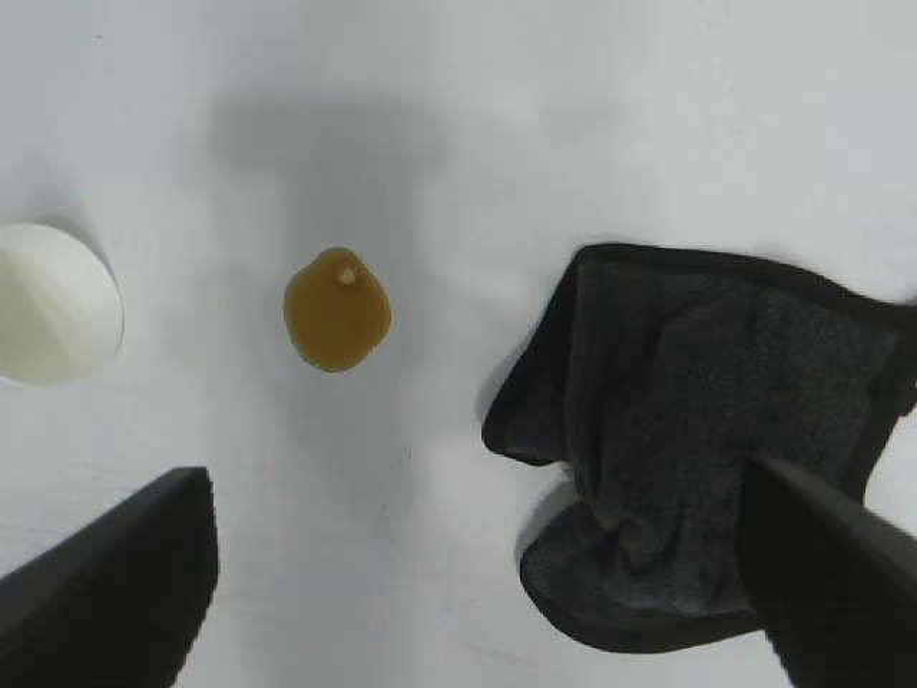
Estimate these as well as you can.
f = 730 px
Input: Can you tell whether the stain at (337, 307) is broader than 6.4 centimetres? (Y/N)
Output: N
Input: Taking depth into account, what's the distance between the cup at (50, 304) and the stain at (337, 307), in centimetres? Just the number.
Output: 13.8
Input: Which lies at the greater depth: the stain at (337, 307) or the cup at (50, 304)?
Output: cup
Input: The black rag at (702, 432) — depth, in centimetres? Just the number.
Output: 21.5
